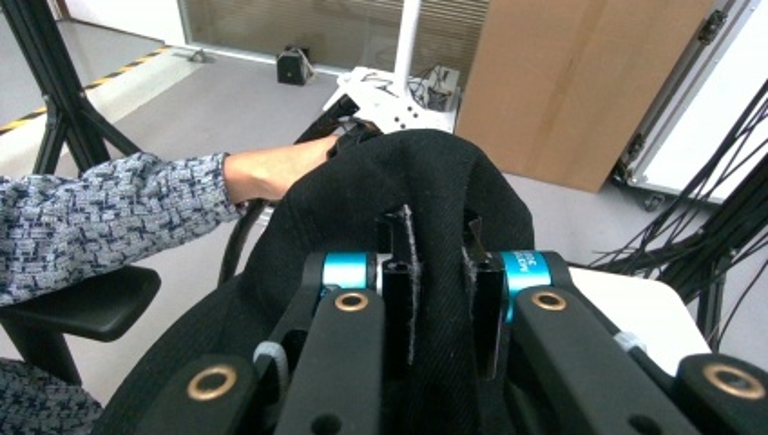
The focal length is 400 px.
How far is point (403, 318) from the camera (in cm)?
8.5
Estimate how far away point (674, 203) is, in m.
1.013
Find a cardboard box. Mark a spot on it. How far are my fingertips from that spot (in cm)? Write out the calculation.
Where the fingertips would meet: pixel (415, 240), depth ≈ 11.2 cm
Cardboard box: pixel (576, 58), depth ≈ 155.7 cm
Forward = object depth - fingertip depth = 155.7 - 11.2 = 144.5 cm
Right of the fingertips ≈ 75.9 cm
Down from the fingertips ≈ -63.6 cm
Straight-line distance = √(forward² + right² + down²) = √(144.5² + 75.9² + (-63.6)²) = 175.2 cm
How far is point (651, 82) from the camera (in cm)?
155.1
